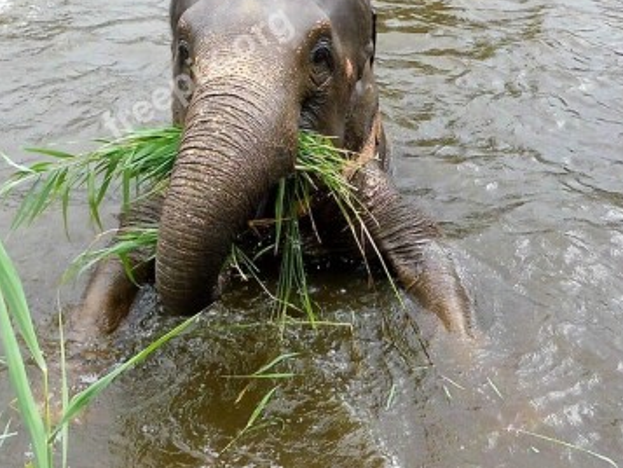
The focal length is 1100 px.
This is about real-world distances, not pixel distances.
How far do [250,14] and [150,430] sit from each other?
1.34 metres

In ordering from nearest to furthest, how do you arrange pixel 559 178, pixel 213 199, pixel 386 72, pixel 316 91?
pixel 213 199 → pixel 316 91 → pixel 559 178 → pixel 386 72

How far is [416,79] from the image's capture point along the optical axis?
6.19 metres

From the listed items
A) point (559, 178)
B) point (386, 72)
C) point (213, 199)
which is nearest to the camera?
point (213, 199)

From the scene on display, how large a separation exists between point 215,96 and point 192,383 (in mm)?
932

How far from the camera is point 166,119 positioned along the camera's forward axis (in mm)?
5426

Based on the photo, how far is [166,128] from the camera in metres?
3.86

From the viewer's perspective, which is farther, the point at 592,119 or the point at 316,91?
the point at 592,119

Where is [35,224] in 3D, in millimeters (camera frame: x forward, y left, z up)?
(4583, 1163, 40)

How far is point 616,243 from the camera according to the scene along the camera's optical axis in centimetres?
448

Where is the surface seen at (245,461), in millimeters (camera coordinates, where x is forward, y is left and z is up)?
(3212, 193, -650)

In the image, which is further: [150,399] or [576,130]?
[576,130]

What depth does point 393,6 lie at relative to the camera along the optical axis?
7.40 meters

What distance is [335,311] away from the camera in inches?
157

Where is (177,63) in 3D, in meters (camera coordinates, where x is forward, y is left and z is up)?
(3.83, 0.48, 0.60)

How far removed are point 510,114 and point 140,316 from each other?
2679 millimetres

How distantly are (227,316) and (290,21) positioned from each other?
1.07 m

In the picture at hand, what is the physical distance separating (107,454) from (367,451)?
76 centimetres

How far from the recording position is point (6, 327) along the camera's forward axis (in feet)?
5.81

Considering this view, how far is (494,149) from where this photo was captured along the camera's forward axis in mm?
5397

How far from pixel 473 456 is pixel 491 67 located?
3.52 metres

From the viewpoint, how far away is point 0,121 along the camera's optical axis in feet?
18.1

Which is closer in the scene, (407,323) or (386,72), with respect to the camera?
(407,323)
